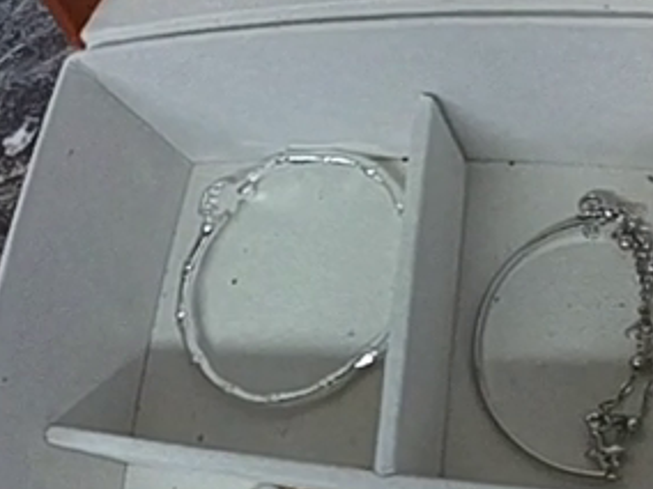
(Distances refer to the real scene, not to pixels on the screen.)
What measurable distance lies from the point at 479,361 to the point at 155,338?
87 millimetres

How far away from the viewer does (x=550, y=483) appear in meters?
0.159

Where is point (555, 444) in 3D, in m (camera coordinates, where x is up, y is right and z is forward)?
(-0.043, 0.049, 0.161)

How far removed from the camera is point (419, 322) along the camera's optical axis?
0.506ft

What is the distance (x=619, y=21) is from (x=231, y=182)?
115 millimetres

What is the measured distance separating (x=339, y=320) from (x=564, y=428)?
0.059 meters

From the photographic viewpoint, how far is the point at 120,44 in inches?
6.82

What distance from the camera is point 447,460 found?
0.169 meters

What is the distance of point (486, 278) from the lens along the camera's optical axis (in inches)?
7.07

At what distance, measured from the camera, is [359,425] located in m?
0.178

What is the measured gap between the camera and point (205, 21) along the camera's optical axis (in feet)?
0.538

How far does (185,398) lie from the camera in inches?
7.75

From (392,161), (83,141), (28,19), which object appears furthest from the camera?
(28,19)

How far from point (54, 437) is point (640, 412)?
0.130 meters

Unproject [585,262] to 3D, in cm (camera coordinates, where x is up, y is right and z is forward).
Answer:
(-0.4, 5.8, 17.2)

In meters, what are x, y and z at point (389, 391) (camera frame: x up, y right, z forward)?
(-0.027, 0.012, 0.143)

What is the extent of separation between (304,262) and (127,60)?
2.60 inches

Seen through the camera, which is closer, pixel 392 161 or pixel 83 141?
pixel 83 141

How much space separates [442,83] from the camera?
0.162 metres

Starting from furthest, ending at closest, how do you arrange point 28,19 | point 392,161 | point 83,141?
point 28,19
point 392,161
point 83,141

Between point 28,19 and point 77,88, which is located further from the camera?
point 28,19

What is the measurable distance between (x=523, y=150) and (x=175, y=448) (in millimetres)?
102

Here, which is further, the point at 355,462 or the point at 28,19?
the point at 28,19
